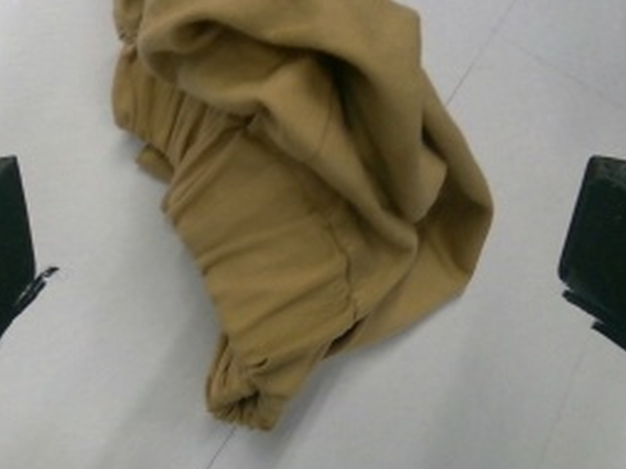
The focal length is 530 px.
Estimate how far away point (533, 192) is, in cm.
22.4
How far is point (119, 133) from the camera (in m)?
0.21
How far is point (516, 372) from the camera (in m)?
0.19
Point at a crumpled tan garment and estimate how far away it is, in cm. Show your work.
Location: (295, 175)
Edge pixels: (170, 185), (438, 98)
Span in pixels = √((438 − 170)² + (185 − 98)²) = 282 px
Real span ≈ 8.0 cm
Depth = focal length × real span / span in pixels = 530 × 8.0 / 282 = 15.0 cm
